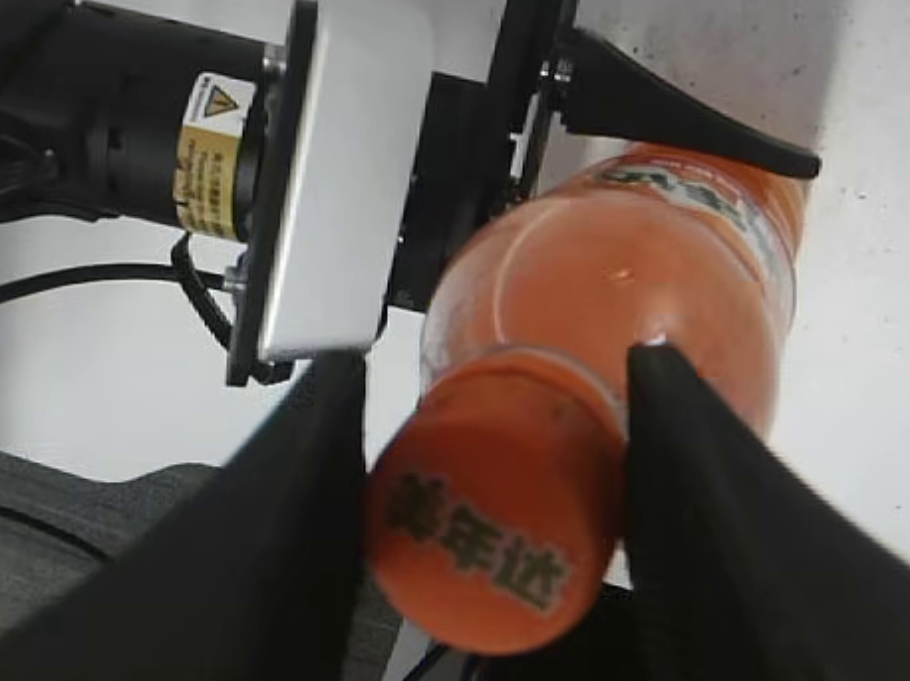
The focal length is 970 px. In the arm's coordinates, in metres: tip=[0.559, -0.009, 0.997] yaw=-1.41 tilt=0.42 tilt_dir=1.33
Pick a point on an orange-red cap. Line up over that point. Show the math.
Orange-red cap: pixel (493, 521)
Spot straight below the gripper: (501, 419)
Offset right in the picture ≈ 0.005 m
Offset up in the picture ≈ -0.005 m
Picture right, in the arm's axes = (cos(yaw), sin(yaw)) = (cos(-1.41), sin(-1.41)) = (0.160, -0.987)
Picture up, in the arm's axes = (-sin(yaw), cos(yaw)) = (0.987, 0.160)
Move = offset right · picture right + offset up · picture up = 0.005 · (0.160, -0.987) + (-0.005) · (0.987, 0.160) = (-0.004, -0.006) m
New position = tip + move = (0.559, -0.009) + (-0.004, -0.006) = (0.555, -0.015) m
Distance to move = √((-0.004)² + (-0.006)²) = 0.007 m
Lined up already (within 0.02 m)? 0.007 < 0.02, so yes
